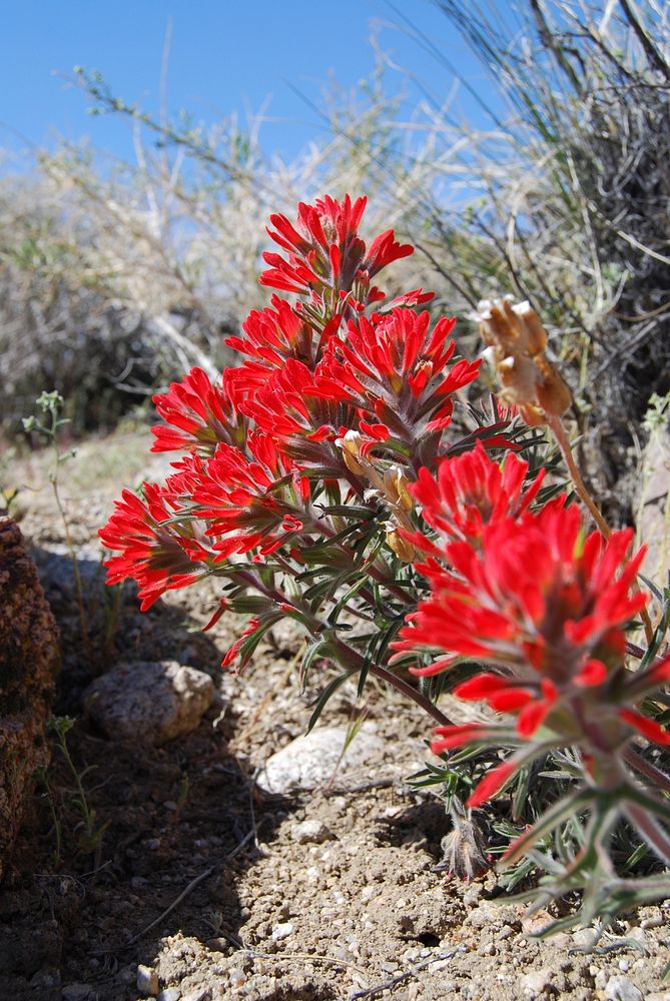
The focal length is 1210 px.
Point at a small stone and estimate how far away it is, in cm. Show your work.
Pixel: (149, 701)
Edge pixels: (86, 706), (213, 695)
Apparent size = √((213 − 86)² + (706 − 695)²) = 127 px
Physical size ≈ 6.0 cm
Depth = focal length × physical size ÷ apparent size = 1210 × 6.0 ÷ 127 = 57.2 cm
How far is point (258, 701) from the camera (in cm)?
61.4
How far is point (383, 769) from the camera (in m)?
0.545
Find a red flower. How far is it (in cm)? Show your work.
Pixel: (328, 251)
Edge pixels: (264, 253), (413, 251)
Apparent size = √((413 − 264)² + (253 − 251)²) = 149 px
Physical size ≈ 5.5 cm
Depth = focal length × physical size ÷ apparent size = 1210 × 5.5 ÷ 149 = 44.7 cm
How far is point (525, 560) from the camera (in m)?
0.297
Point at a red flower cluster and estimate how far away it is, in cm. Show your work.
Pixel: (292, 408)
Edge pixels: (142, 598), (410, 246)
Apparent size = √((410 − 142)² + (598 − 246)²) = 442 px
Physical size ≈ 15.3 cm
Depth = focal length × physical size ÷ apparent size = 1210 × 15.3 ÷ 442 = 41.9 cm
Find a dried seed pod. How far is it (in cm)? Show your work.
Pixel: (523, 360)
Edge pixels: (495, 301), (549, 415)
Apparent size = √((549 − 495)² + (415 − 301)²) = 126 px
Physical size ≈ 3.8 cm
Depth = focal length × physical size ÷ apparent size = 1210 × 3.8 ÷ 126 = 36.5 cm
